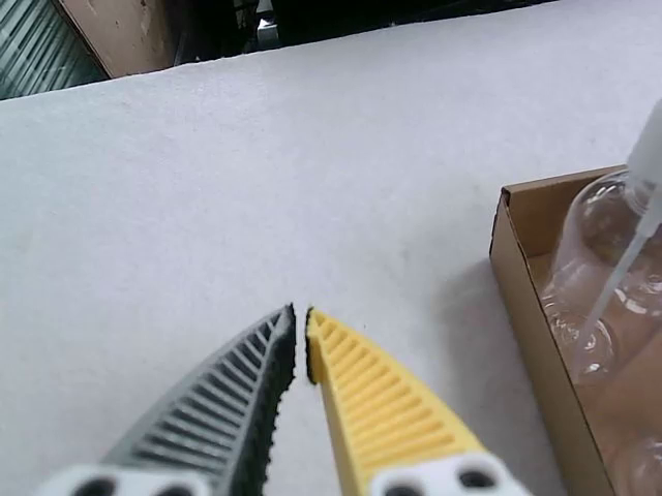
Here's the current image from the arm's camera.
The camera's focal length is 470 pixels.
In three-dimensional space, how far apart are pixel <173, 337> and pixel <357, 102>?
(A) 0.877 meters
(B) 0.337 meters
(C) 0.209 meters
(D) 0.544 meters
(C) 0.209 meters
Under 0.4 meters from the camera, pixel <462, 337>?
(A) Yes
(B) No
(A) Yes
Find which of pixel <444, 134> and pixel <7, 29> lies farther from the camera.
(A) pixel <7, 29>
(B) pixel <444, 134>
(A) pixel <7, 29>
distance from pixel <7, 29> to pixel <352, 162>?
(A) 0.492 meters
(B) 0.751 meters
(C) 0.211 meters
(D) 0.322 meters
(B) 0.751 meters
How distant is pixel <462, 337> from pixel <444, 134>?
(A) 0.024 meters
(B) 0.044 meters
(C) 0.080 meters
(D) 0.148 meters
(D) 0.148 meters
Tell which is farther away: pixel <178, 327> or pixel <357, 102>.
(A) pixel <357, 102>
(B) pixel <178, 327>
(A) pixel <357, 102>
